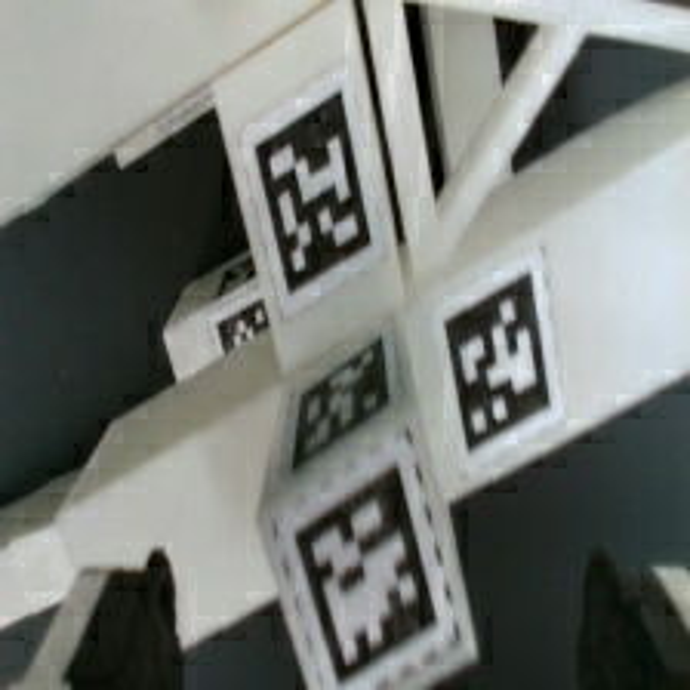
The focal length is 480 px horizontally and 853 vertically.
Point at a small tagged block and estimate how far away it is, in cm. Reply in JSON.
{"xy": [355, 522], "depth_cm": 8.7}
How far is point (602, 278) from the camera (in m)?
0.12
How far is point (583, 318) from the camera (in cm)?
11.6
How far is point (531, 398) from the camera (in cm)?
11.9
